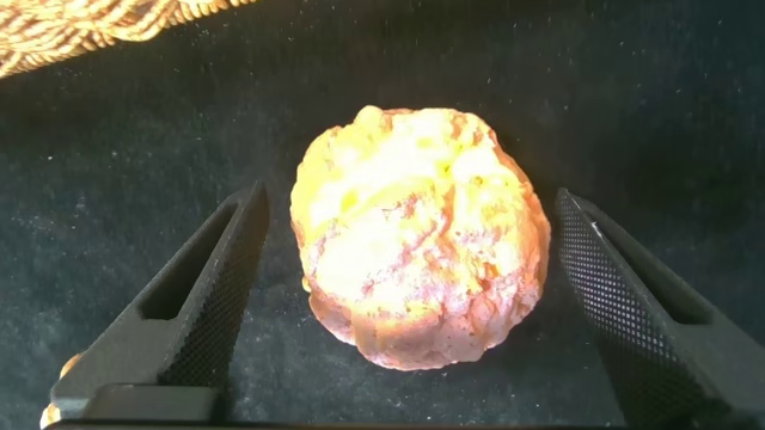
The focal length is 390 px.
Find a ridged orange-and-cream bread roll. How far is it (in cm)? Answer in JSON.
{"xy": [421, 226], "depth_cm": 8.8}
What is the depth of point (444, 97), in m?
0.125
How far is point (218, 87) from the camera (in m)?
0.130
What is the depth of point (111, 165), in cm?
14.1
